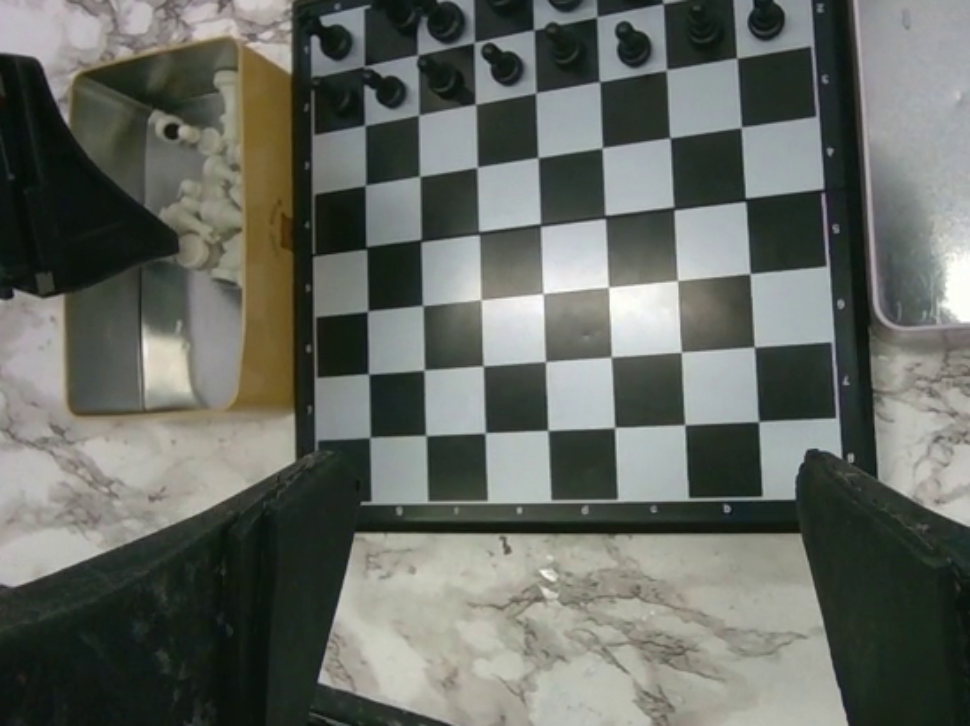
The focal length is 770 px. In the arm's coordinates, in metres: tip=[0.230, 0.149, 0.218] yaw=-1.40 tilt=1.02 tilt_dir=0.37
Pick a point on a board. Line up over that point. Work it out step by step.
Board: pixel (582, 301)
Going straight down, the gripper lands at: (723, 464)
Error right in the image ≈ -0.061 m
Error up in the image ≈ 0.074 m
Image right, in the arm's axes = (cos(yaw), sin(yaw)) = (cos(-1.40), sin(-1.40)) = (0.170, -0.985)
Image up, in the arm's axes = (-sin(yaw), cos(yaw)) = (0.985, 0.170)
Move = error right · image right + error up · image up = -0.061 · (0.170, -0.985) + 0.074 · (0.985, 0.170) = (0.063, 0.073) m
Target = tip + move = (0.230, 0.149) + (0.063, 0.073) = (0.293, 0.222) m
Length of the move = √(0.063² + 0.073²) = 0.096 m
Already lined up (within 0.02 m)? 0.096 ≥ 0.02, so no
